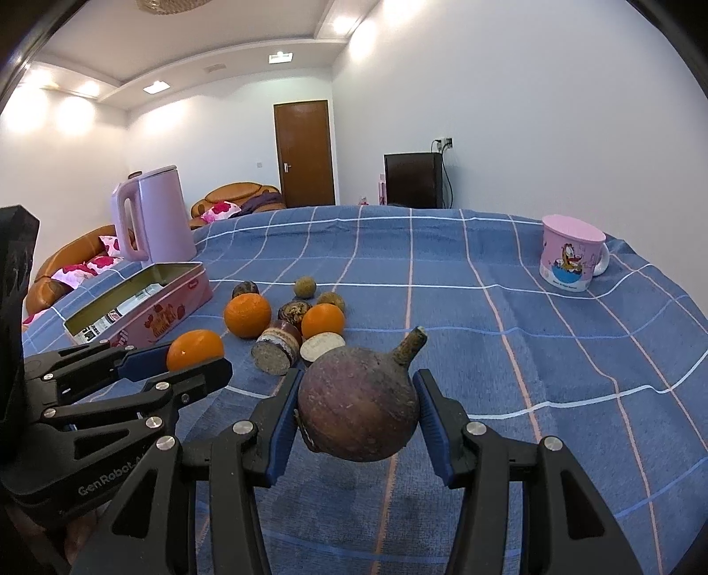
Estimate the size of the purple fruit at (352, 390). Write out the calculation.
True span ≈ 4.3 cm
Edges: (300, 385), (417, 397)
Span in the image = √((417 - 300)² + (397 - 385)²) = 118 px
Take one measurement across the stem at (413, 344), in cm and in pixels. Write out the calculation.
True span ≈ 1.6 cm
Edges: (396, 363), (425, 333)
Span in the image = √((425 - 396)² + (363 - 333)²) = 42 px
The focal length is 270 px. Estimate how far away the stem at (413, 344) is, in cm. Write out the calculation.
Depth = focal length × true span / span in the image = 270 × 1.6 / 42 = 10.3 cm
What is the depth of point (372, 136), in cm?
252.4
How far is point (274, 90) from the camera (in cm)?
318.3
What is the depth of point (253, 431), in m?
0.074
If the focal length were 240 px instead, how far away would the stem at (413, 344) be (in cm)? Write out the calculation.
Depth = focal length × true span / span in the image = 240 × 1.6 / 42 = 9.1 cm
